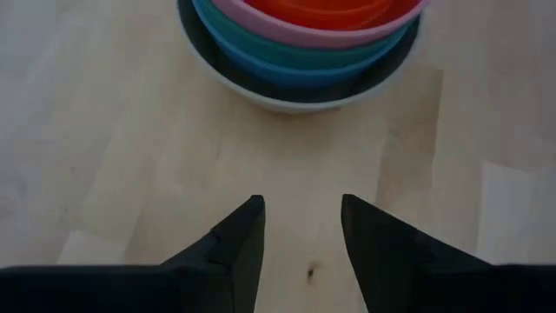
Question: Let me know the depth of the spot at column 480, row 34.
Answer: 28.6 cm

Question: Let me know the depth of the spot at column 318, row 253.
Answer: 21.9 cm

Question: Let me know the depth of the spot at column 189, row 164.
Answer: 22.9 cm

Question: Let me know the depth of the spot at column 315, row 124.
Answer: 24.6 cm

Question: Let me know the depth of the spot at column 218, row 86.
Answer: 24.8 cm

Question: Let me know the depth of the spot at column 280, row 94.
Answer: 19.5 cm

